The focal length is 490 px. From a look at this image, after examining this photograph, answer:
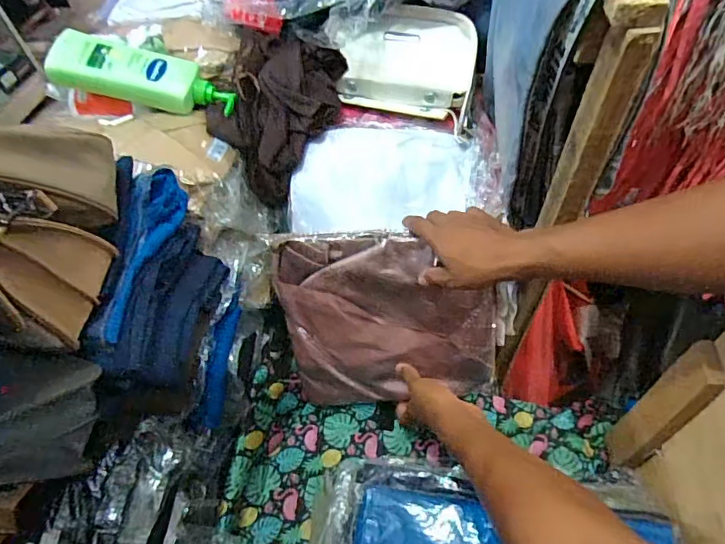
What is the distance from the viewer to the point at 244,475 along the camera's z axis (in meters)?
0.62

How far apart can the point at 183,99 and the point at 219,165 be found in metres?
0.11

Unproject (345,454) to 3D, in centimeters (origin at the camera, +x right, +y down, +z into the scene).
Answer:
(-2.3, 25.4, 67.9)

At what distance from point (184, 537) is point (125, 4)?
0.85 m

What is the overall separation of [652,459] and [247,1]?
74.7cm

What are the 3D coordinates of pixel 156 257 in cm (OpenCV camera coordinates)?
(-20.8, -1.4, 49.3)

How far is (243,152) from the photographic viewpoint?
0.64 metres

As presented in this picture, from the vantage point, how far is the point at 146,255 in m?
0.48

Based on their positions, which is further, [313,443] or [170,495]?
[313,443]

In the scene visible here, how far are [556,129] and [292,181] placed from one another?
350 millimetres

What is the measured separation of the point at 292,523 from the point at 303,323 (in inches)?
10.14

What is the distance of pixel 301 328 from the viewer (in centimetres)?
64.8

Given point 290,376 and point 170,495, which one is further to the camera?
point 290,376

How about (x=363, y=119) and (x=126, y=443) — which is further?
(x=363, y=119)

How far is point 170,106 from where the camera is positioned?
25.20 inches

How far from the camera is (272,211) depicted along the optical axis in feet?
2.17

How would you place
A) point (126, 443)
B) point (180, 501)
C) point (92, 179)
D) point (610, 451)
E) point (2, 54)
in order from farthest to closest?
1. point (2, 54)
2. point (610, 451)
3. point (180, 501)
4. point (126, 443)
5. point (92, 179)

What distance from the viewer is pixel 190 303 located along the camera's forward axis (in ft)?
1.67

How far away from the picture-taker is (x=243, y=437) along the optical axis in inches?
24.75

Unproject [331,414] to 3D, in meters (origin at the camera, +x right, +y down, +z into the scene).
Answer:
(-0.045, 0.206, 0.707)

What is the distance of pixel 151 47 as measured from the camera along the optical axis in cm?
67.5

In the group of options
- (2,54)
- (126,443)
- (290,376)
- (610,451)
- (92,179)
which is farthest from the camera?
(2,54)

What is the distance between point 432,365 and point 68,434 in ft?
1.38
